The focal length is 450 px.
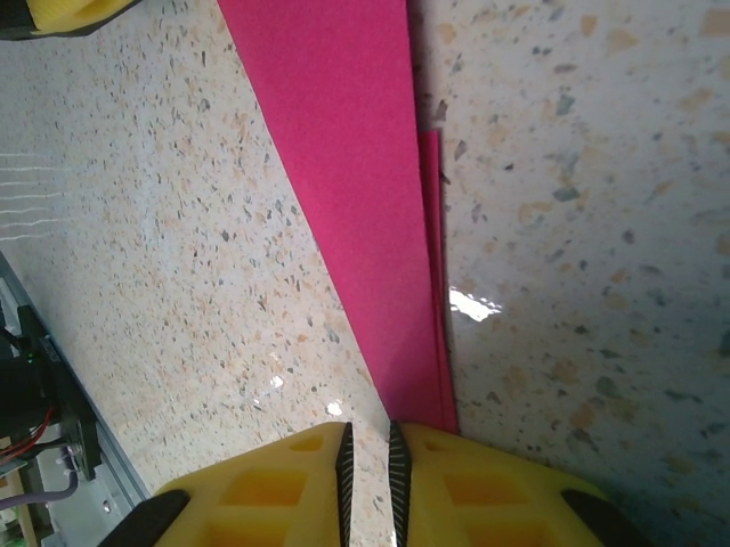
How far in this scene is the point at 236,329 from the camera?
0.455 ft

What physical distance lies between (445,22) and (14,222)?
480mm

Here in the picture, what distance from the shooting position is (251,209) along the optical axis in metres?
0.118

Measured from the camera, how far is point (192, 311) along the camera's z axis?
6.30 inches

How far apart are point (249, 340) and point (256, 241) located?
3.2 centimetres

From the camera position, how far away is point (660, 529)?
62 mm

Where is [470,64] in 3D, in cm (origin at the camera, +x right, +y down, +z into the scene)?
(1.6, -3.2, 6.7)

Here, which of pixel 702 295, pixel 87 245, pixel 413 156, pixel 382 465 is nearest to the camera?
pixel 702 295

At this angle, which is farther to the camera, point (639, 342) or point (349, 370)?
point (349, 370)

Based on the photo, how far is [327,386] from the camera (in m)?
0.111

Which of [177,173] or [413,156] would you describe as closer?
[413,156]

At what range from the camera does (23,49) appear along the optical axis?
252mm

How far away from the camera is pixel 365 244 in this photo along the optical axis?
0.085 m

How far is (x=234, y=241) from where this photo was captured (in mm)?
128

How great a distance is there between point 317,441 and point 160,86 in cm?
12.4

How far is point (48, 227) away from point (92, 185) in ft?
0.430

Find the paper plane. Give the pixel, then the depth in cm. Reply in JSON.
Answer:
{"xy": [341, 147], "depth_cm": 8.3}

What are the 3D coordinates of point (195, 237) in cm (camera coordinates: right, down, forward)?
(-5.6, -1.3, 14.5)
